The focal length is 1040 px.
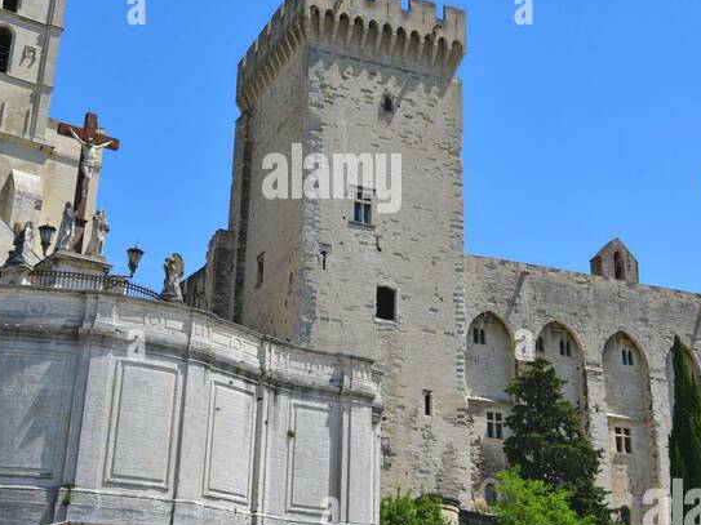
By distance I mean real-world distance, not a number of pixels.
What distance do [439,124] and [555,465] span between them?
46.4ft

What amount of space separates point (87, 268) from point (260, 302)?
13.7 meters

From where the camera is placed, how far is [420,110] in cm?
4171

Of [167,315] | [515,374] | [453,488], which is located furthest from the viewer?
[515,374]

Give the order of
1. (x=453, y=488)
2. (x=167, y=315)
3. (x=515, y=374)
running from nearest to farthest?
(x=167, y=315) < (x=453, y=488) < (x=515, y=374)

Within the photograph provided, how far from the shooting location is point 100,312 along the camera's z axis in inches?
921

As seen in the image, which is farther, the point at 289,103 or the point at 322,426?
the point at 289,103

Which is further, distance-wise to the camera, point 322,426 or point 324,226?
point 324,226

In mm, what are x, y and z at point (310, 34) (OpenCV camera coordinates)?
(-1593, -9047, 40846)

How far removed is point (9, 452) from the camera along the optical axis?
72.7ft

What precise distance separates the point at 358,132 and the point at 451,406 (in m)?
11.2

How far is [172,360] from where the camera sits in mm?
23923

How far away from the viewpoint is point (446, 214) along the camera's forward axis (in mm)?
40449

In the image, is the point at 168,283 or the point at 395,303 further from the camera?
the point at 395,303

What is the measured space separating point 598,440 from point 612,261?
10962 mm

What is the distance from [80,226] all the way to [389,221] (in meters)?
12.8

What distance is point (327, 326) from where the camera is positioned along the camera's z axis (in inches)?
1440

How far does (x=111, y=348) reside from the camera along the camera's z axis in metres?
23.2

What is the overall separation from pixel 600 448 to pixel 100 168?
25.4 metres

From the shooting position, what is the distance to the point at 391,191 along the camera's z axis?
131 ft

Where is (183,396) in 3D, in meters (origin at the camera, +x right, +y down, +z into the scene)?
(-3.81, 3.06, 23.74)

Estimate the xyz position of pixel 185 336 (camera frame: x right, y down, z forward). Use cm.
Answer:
(-387, 171, 2423)

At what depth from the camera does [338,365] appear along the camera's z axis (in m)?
27.8
